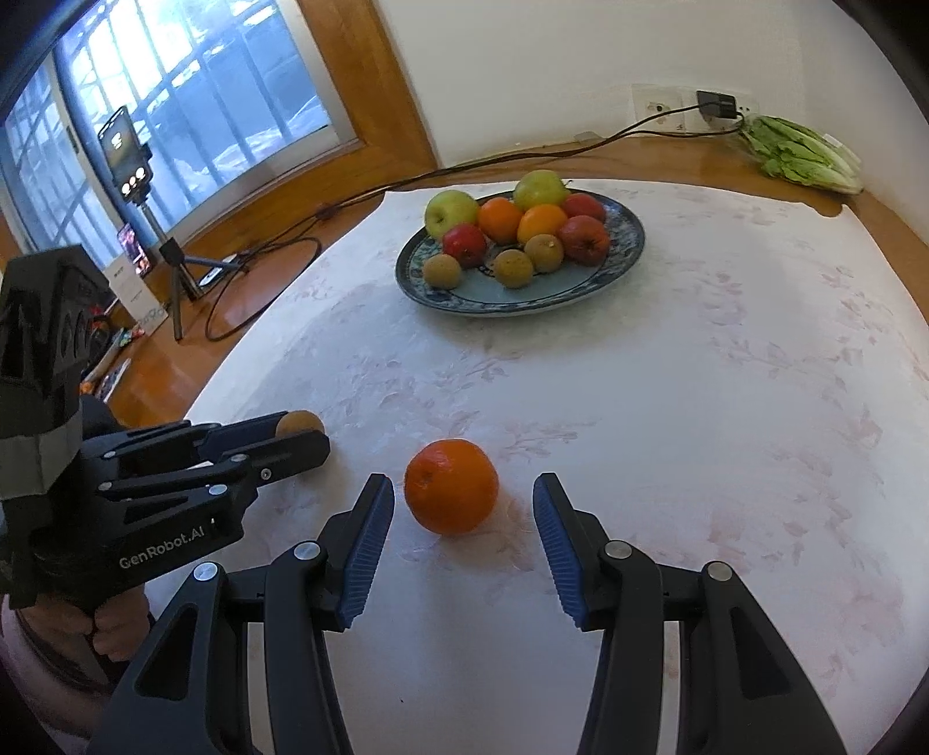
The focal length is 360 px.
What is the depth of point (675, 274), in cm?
19.1
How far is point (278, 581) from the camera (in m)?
0.063
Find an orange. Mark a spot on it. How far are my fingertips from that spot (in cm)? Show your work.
Where the fingertips would meet: pixel (468, 489), depth ≈ 12.9 cm
Orange: pixel (450, 483), depth ≈ 11.7 cm
Ahead = object depth − fingertip depth = 11.7 − 12.9 = -1.2 cm
Right of the fingertips ≈ -0.6 cm
Down from the fingertips ≈ -0.5 cm
Total distance = √(ahead² + right² + down²) = √((-1.2)² + (-0.6)² + (-0.5)²) = 1.4 cm
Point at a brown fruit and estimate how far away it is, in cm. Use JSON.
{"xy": [546, 252], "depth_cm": 19.8}
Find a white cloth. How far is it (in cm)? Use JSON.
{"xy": [733, 405], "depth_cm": 13.0}
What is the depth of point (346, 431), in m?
0.183
